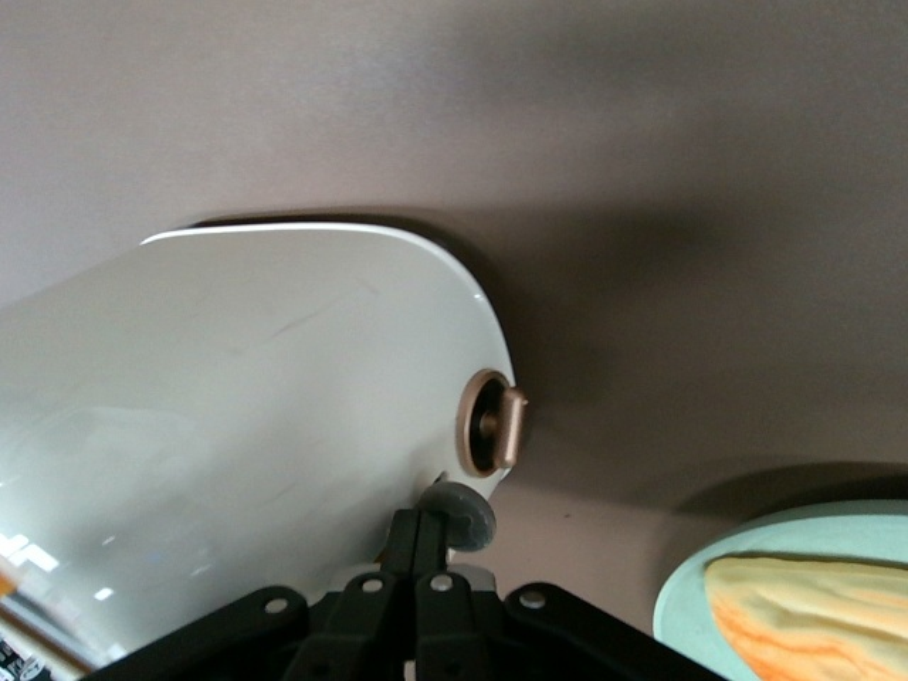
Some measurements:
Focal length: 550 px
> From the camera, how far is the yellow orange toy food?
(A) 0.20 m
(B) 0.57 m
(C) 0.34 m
(A)
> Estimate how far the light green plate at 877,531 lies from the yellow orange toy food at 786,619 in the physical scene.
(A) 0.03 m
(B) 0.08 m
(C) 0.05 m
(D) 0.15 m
(C)
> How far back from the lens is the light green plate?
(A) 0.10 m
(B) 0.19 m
(B)
